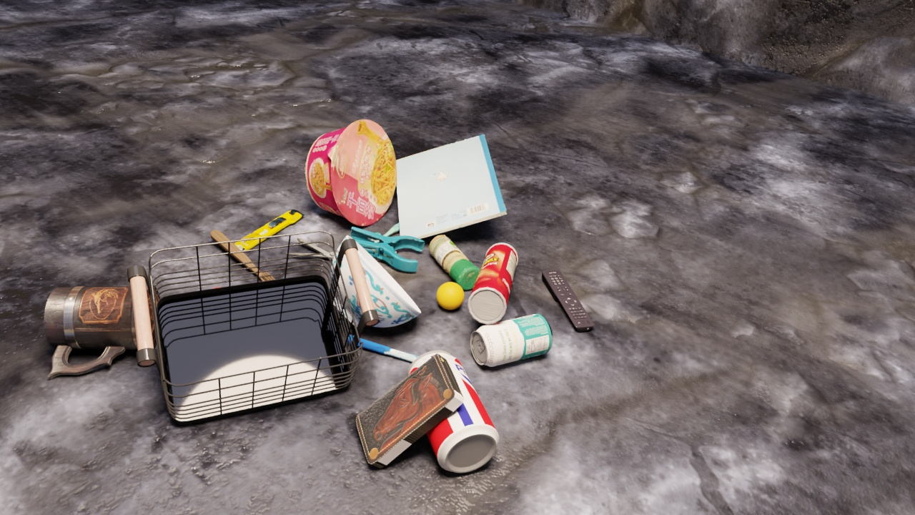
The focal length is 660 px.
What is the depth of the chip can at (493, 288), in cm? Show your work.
Edge pixels: (503, 242), (483, 324)
Real size across the line of sight ≈ 12.1 cm
Apparent size = sqrt((503 - 483)^2 + (324 - 242)^2) = 84 px
Distance = focal length * real size / apparent size = 660 * 12.1 / 84 = 95.1 cm
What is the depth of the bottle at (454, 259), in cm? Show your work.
Edge pixels: (431, 239), (474, 283)
Real size across the line of sight ≈ 9.5 cm
Apparent size = sqrt((474 - 431)^2 + (283 - 239)^2) = 62 px
Distance = focal length * real size / apparent size = 660 * 9.5 / 62 = 101.1 cm
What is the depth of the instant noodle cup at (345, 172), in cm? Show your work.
Edge pixels: (361, 119), (361, 227)
Real size across the line of sight ≈ 18.5 cm
Apparent size = 227 - 119 = 108 px
Distance = focal length * real size / apparent size = 660 * 18.5 / 108 = 113.1 cm
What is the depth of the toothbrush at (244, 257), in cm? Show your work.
Edge pixels: (211, 231), (269, 280)
Real size across the line of sight ≈ 11.4 cm
Apparent size = sqrt((269 - 211)^2 + (280 - 231)^2) = 76 px
Distance = focal length * real size / apparent size = 660 * 11.4 / 76 = 99.0 cm
